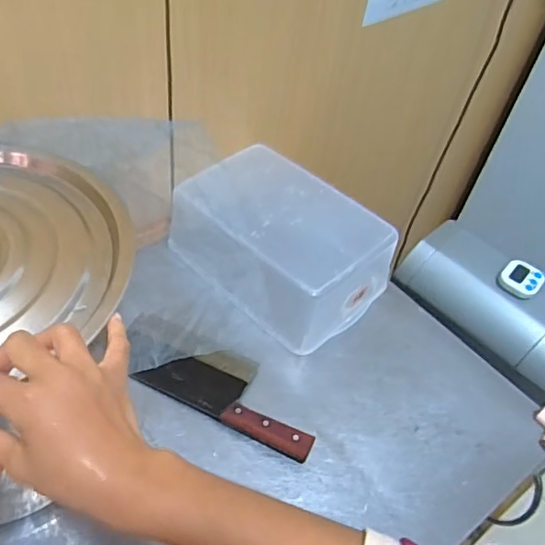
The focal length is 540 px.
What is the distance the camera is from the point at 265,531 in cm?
28.1

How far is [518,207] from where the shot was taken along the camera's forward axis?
1.675m

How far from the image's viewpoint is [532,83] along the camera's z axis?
1.725 metres

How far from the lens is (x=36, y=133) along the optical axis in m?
0.539

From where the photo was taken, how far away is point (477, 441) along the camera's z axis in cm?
69.5

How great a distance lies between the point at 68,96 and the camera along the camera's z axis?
61.9cm

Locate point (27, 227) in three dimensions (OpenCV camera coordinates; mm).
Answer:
(-208, -38, 437)

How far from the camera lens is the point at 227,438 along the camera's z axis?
2.174ft

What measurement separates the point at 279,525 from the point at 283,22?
695mm

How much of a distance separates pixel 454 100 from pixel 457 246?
0.441 m

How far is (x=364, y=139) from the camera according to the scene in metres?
1.125

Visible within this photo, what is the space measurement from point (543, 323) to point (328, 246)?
15.97 inches

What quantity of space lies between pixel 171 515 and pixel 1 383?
0.392 ft

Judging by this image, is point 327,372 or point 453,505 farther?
point 327,372

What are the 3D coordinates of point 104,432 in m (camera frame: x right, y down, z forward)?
(-0.097, 0.092, 0.295)

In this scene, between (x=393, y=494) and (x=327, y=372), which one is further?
(x=327, y=372)

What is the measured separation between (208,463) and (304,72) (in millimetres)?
611

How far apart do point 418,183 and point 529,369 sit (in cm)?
60.5

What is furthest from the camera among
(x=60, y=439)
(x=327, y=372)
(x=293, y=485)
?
(x=327, y=372)

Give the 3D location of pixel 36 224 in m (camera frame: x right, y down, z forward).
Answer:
(-0.202, -0.040, 0.440)

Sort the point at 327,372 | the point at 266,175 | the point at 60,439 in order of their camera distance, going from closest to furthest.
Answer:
the point at 60,439, the point at 327,372, the point at 266,175

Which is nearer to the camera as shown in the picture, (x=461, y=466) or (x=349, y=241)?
(x=461, y=466)

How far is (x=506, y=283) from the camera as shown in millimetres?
922
